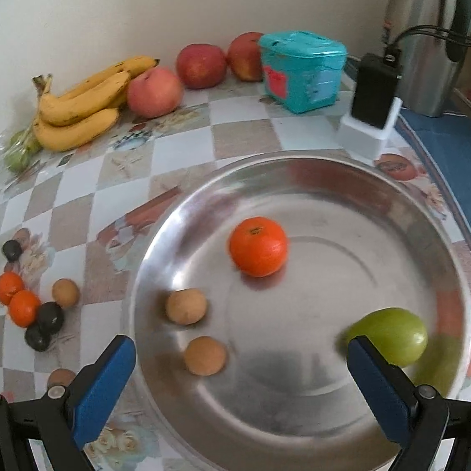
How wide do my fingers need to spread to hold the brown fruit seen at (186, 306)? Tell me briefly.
About 3 cm.
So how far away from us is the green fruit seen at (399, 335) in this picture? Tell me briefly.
Around 12 cm.
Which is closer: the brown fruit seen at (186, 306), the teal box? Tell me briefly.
It's the brown fruit.
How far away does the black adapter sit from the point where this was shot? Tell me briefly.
About 15 cm.
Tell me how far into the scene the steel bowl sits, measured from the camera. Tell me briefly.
The steel bowl sits about 14 cm away.
